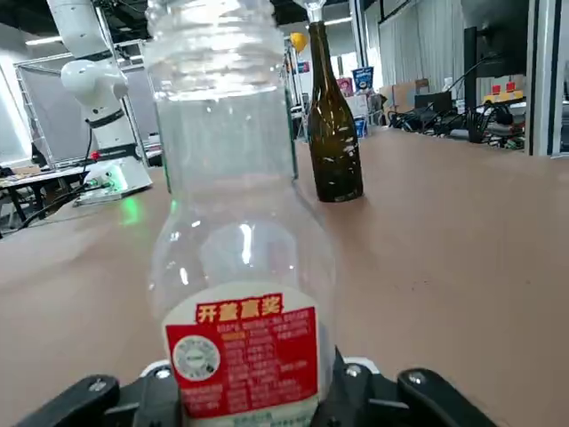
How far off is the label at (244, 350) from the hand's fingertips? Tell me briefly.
The label at (244, 350) lies roughly 69 mm from the fingertips.
